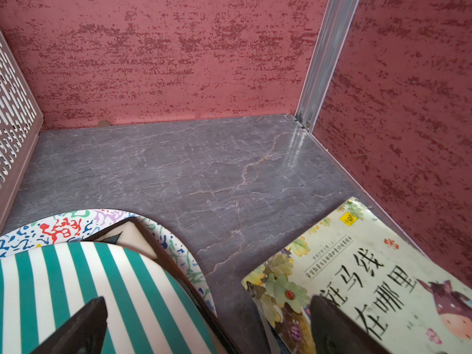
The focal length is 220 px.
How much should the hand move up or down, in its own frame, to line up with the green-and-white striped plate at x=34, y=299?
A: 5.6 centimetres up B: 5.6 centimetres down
B
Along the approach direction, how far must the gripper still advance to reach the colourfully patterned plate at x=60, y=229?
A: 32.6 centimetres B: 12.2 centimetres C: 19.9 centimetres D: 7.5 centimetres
B
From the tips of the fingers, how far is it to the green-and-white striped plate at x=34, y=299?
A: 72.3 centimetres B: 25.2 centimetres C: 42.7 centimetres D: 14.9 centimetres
D
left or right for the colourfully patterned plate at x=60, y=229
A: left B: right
A
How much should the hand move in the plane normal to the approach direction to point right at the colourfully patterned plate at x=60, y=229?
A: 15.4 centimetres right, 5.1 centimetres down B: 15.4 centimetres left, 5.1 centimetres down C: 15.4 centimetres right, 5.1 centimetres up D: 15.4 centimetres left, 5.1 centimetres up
B
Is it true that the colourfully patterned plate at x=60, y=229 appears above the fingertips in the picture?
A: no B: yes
B
